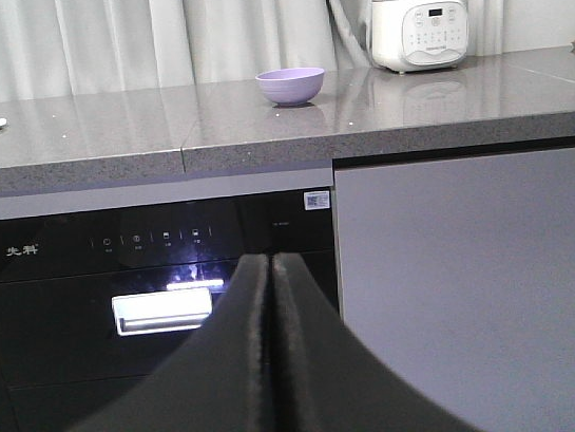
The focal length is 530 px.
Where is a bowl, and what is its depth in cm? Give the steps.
Pixel: (291, 86)
Edge pixels: (260, 86), (321, 86)
Span in the image = 321 − 260 = 61 px
Actual span ≈ 11.5 cm
Depth = focal length × actual span ÷ span in the image = 530 × 11.5 ÷ 61 = 99.9 cm
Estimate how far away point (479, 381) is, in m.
0.957
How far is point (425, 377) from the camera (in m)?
0.953
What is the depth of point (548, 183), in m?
0.833
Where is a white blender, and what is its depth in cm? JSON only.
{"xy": [421, 22], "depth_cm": 116.9}
